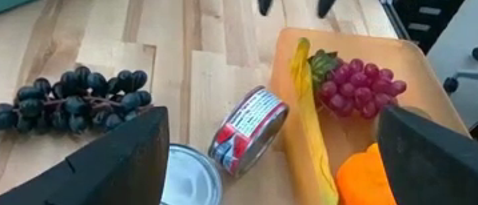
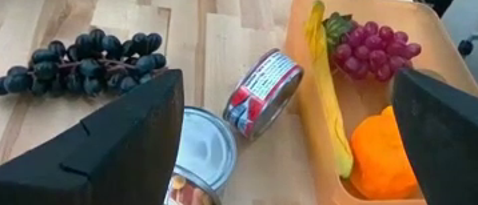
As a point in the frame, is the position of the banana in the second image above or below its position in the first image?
Above
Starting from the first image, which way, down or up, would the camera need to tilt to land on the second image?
Down
